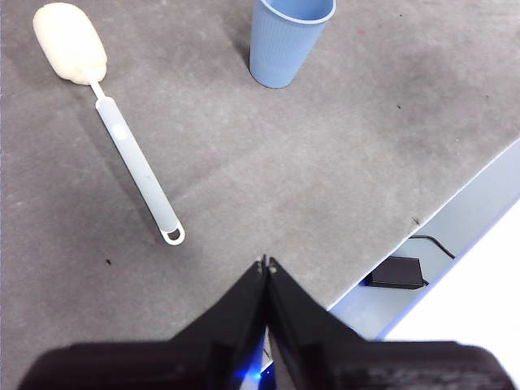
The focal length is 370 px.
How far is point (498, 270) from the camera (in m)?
0.415
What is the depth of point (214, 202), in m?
0.371
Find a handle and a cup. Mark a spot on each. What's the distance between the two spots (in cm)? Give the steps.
Handle: pixel (165, 217), depth ≈ 34.1 cm
Cup: pixel (288, 26), depth ≈ 35.6 cm
Gap across the image ≈ 21.5 cm
Depth gap = 35.6 - 34.1 = 1.5 cm
Total distance = √(gap across the image² + depth gap²) = √(21.5² + 1.5²) = 21.6 cm
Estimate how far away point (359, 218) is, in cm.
40.2
